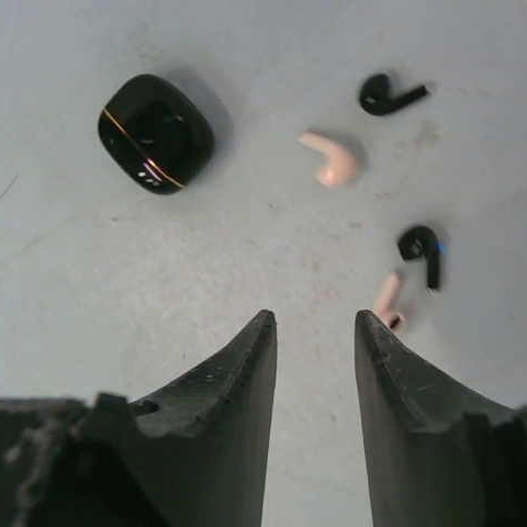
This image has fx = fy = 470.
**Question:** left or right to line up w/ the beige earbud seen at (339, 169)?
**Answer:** Right!

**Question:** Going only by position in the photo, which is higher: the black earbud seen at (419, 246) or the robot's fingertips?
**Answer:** The black earbud seen at (419, 246).

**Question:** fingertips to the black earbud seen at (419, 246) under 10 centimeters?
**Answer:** yes

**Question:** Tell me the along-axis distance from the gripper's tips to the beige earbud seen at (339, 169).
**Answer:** 3.6 inches forward.

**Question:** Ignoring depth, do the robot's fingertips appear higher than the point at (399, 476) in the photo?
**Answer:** Yes.

